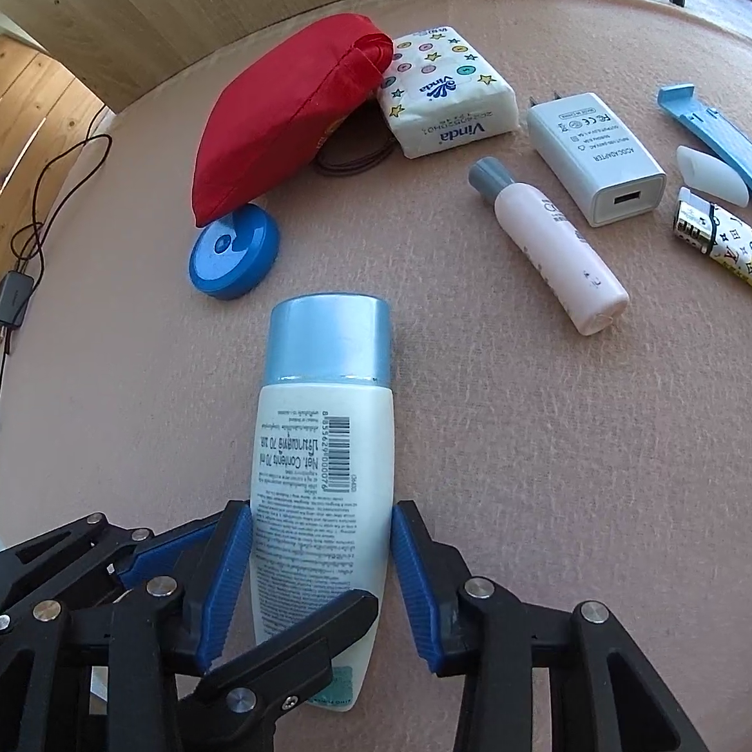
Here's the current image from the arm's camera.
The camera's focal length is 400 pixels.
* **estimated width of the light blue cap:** 0.04 meters
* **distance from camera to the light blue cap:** 0.12 meters
